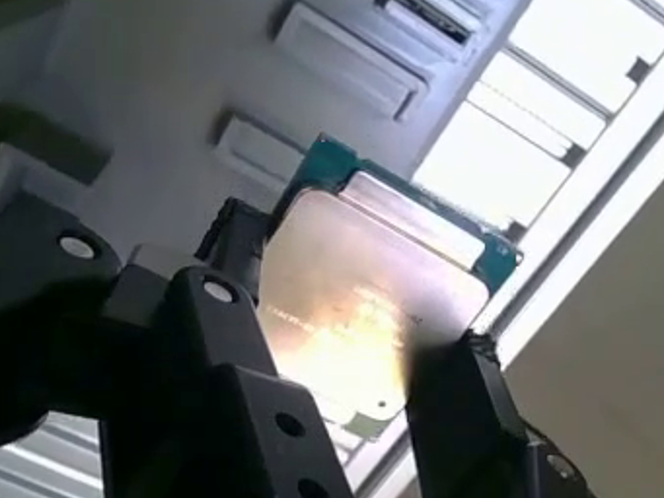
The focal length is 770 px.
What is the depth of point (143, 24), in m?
0.280
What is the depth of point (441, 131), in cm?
30.3
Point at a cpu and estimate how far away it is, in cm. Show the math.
Location: (367, 296)
Endpoints: (273, 224), (425, 345)
Size in the image = √((425 − 273)² + (345 − 224)²) = 194 px
Physical size ≈ 3.6 cm
Distance = focal length × physical size ÷ size in the image = 770 × 3.6 ÷ 194 = 14.3 cm
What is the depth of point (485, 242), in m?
0.137
